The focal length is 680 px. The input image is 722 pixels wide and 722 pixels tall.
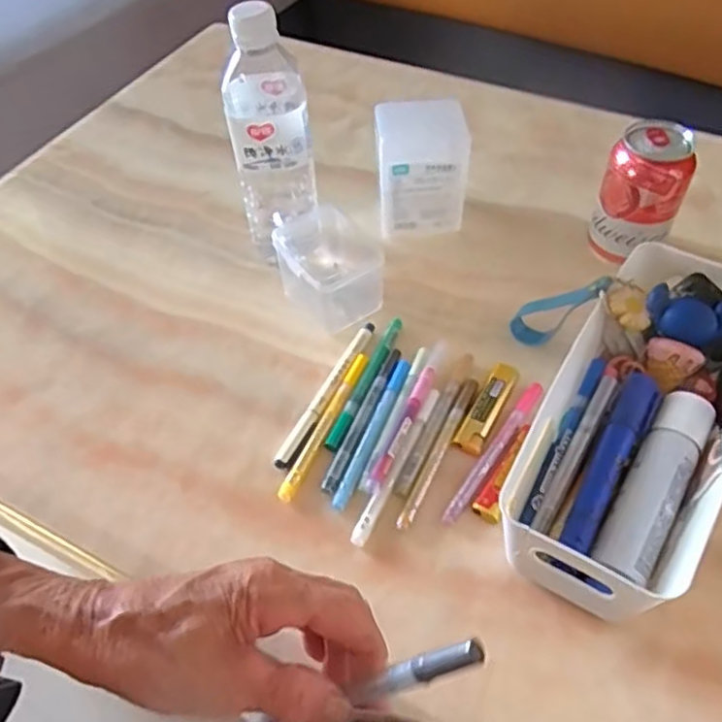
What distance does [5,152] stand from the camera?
37.11 inches

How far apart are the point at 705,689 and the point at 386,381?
27.5 centimetres

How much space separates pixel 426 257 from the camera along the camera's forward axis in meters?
0.612

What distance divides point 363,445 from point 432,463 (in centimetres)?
5.0

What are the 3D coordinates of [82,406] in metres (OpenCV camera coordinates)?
(-0.213, 0.034, 0.516)

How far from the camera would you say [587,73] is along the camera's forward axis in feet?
4.063

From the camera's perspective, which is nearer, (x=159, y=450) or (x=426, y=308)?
(x=159, y=450)

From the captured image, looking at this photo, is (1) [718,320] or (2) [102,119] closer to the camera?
(1) [718,320]

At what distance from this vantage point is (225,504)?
46.4 centimetres

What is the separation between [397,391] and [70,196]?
41.8 centimetres

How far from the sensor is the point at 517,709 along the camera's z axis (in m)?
0.376

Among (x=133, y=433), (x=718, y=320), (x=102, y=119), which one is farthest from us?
(x=102, y=119)

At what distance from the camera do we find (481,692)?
0.383 metres

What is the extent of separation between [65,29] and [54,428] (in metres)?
0.728

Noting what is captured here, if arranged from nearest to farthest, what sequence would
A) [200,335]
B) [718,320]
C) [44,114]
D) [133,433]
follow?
[718,320] < [133,433] < [200,335] < [44,114]

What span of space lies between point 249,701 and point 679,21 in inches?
67.16

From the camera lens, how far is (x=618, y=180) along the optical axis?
21.36 inches

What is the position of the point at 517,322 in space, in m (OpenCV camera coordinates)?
(0.124, -0.030, 0.537)

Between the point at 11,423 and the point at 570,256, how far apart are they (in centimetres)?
47.1

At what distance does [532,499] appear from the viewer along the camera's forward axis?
1.389ft

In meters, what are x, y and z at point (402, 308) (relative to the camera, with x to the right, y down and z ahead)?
(0.035, -0.045, 0.571)

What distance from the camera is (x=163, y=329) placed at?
1.865 feet

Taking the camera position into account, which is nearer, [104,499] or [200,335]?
[104,499]
